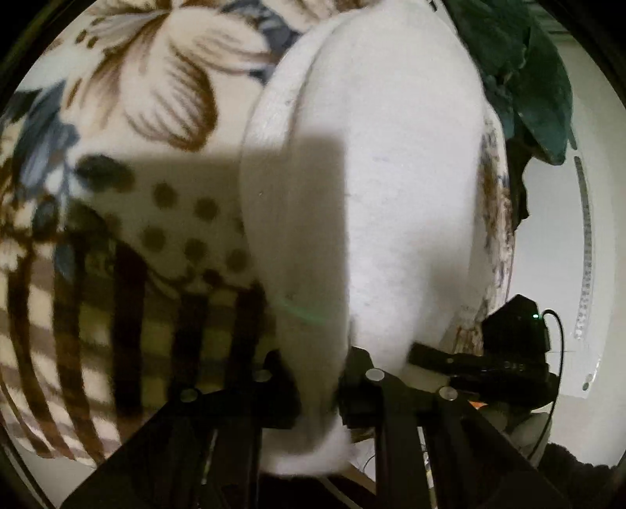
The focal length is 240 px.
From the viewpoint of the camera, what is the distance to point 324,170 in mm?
103

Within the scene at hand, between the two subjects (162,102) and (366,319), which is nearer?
(162,102)

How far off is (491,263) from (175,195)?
1.502 ft

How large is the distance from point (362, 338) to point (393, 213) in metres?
0.081

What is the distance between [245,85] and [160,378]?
0.147 metres

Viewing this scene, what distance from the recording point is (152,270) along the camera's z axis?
82 millimetres

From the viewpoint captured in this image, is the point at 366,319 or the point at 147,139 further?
the point at 366,319

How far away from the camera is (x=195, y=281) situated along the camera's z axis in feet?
0.308

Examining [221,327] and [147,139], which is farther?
[221,327]

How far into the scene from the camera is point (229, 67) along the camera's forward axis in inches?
3.32

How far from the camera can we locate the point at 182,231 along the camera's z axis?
0.088m

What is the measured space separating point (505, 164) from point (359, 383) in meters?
0.678

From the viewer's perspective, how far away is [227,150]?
0.305 ft

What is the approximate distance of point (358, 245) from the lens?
0.130 metres

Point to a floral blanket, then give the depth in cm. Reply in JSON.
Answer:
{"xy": [149, 102], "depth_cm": 6.8}

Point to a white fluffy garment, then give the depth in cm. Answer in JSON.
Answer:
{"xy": [372, 188], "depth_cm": 13.0}

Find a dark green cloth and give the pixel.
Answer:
(524,86)

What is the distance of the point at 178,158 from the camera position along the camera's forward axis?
0.269 feet

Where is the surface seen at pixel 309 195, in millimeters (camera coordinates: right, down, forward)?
(-2, -31, 103)

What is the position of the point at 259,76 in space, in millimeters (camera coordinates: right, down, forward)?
(-28, -97, 93)
